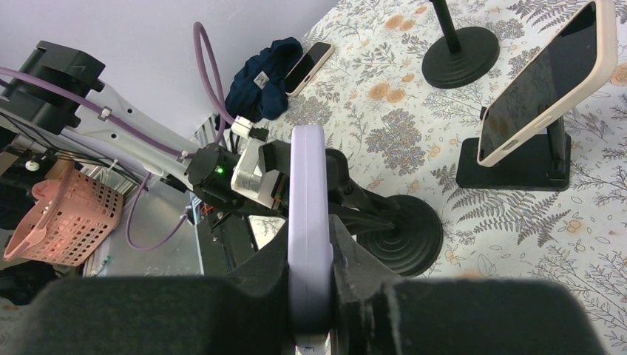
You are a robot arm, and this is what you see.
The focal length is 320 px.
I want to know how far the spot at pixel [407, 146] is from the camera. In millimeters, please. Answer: 480 mm
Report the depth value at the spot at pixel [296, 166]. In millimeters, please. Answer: 104 mm
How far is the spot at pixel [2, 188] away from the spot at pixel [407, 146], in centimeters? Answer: 155.4 cm
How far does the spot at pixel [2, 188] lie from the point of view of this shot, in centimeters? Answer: 123.2 cm
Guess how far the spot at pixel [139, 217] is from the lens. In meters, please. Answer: 0.884 m
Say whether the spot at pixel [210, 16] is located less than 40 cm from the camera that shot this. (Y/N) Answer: N
